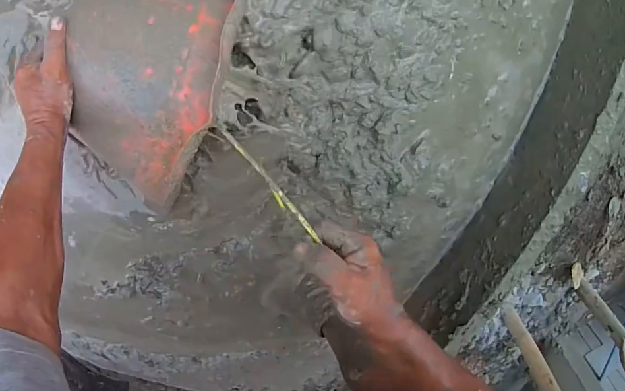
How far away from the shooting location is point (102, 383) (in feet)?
1.45

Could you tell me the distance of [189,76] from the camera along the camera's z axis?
1.196 ft

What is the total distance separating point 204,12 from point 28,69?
19.5 cm

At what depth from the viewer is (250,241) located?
625 millimetres

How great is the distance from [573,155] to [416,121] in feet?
0.76

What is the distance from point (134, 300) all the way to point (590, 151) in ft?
2.51

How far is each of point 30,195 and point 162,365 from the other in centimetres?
61.3

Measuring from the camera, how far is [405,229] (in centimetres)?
62.2

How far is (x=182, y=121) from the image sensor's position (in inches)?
14.75

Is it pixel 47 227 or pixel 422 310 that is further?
pixel 422 310

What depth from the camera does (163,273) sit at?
64.5cm

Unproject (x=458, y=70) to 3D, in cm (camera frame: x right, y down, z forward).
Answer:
(19.1, -15.2, 48.3)

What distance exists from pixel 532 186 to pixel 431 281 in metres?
0.26

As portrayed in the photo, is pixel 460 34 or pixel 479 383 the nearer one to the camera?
pixel 479 383

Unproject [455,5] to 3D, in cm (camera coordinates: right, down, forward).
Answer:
(18.1, -21.8, 43.2)

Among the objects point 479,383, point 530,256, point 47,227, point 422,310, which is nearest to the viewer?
point 47,227

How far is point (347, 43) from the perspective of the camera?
0.42 meters

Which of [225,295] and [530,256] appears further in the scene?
[225,295]

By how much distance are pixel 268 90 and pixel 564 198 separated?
424mm

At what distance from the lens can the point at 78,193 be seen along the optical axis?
1.786ft

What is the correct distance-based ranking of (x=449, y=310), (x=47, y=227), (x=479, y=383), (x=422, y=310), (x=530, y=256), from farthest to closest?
1. (x=422, y=310)
2. (x=449, y=310)
3. (x=530, y=256)
4. (x=479, y=383)
5. (x=47, y=227)

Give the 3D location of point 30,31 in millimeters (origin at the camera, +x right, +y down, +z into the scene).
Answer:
(-372, -208, 414)

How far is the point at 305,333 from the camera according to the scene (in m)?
0.78
